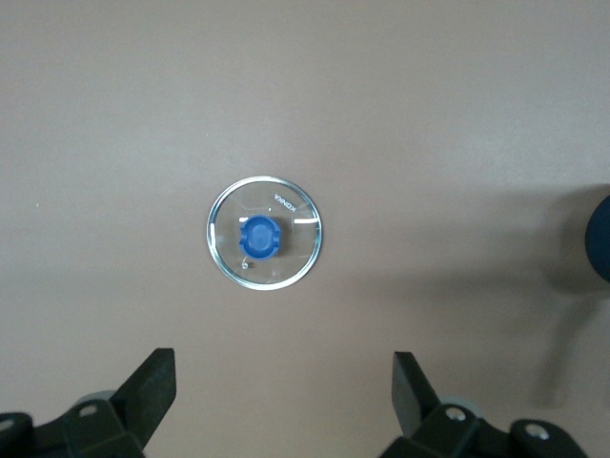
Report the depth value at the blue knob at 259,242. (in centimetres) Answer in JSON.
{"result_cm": 50.9}

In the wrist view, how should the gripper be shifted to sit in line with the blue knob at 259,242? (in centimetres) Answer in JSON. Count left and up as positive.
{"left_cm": 5.7, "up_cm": 1.9}

